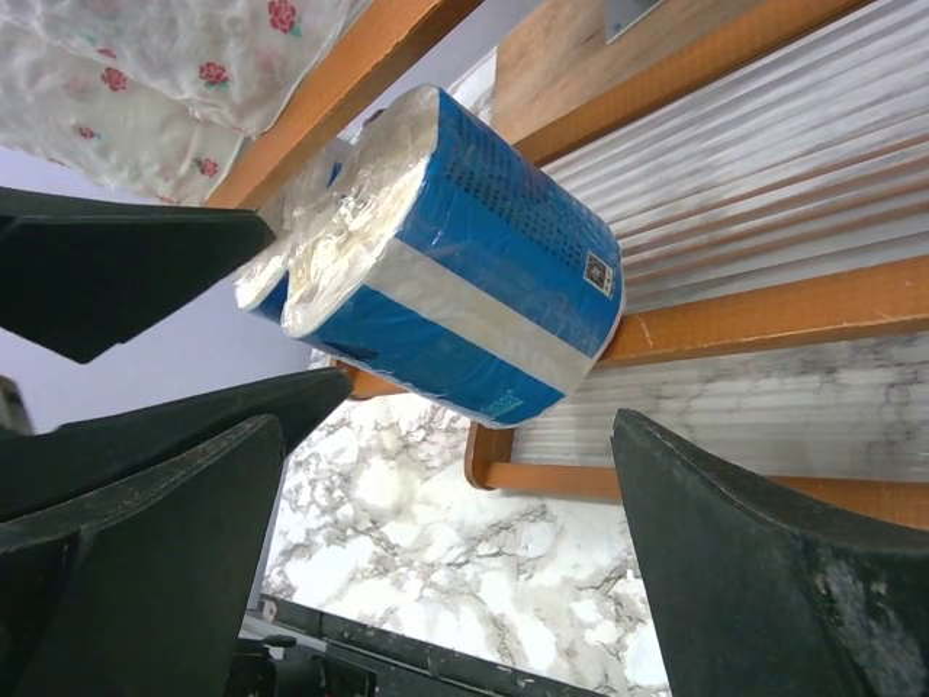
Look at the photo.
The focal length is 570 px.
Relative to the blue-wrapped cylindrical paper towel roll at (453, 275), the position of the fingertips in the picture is lower.
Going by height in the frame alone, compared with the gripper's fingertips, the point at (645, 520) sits lower.
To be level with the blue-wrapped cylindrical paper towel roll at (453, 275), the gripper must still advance 5.9cm.
